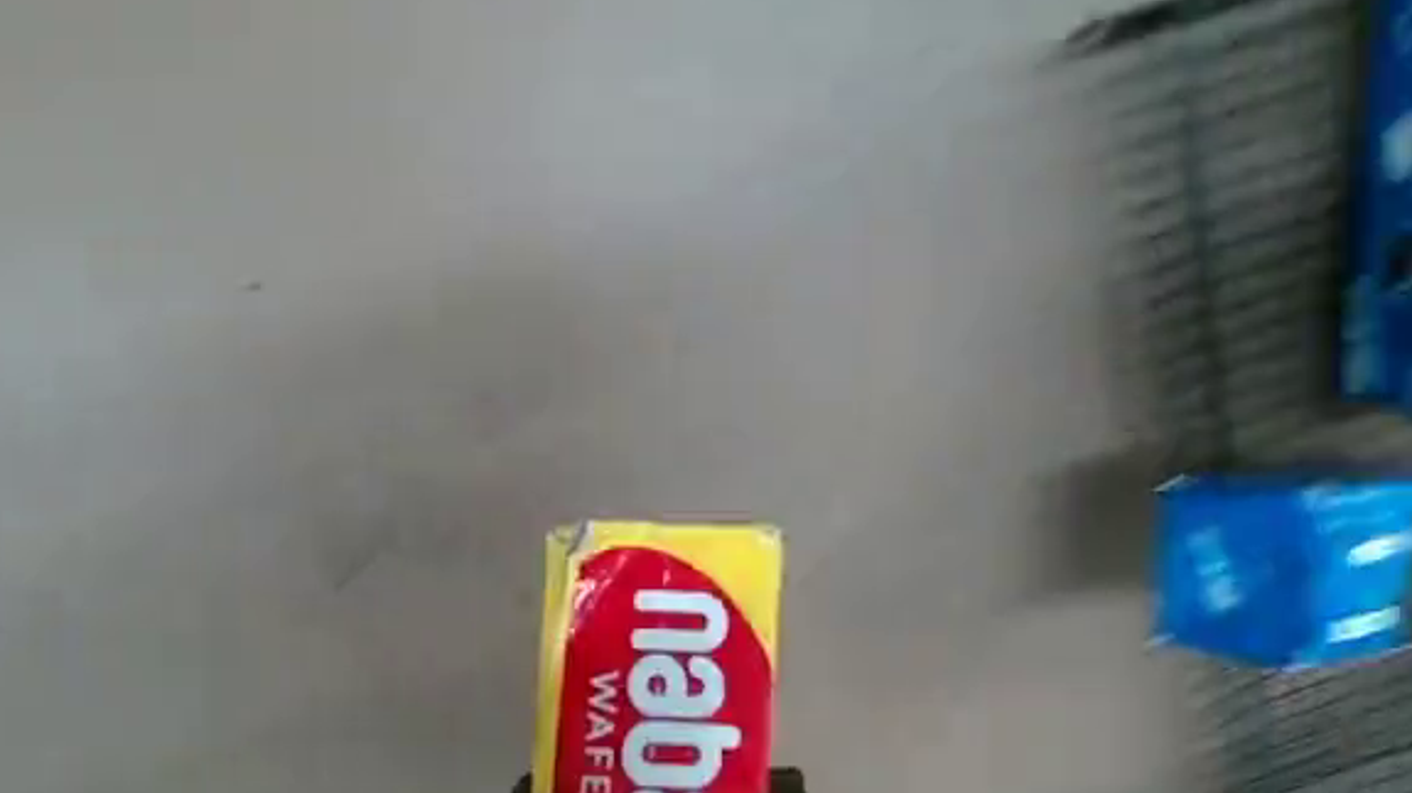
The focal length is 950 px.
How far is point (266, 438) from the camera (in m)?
0.37
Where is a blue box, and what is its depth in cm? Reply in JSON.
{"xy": [1283, 570], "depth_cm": 30.1}
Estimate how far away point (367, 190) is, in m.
0.35
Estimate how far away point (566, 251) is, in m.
0.36
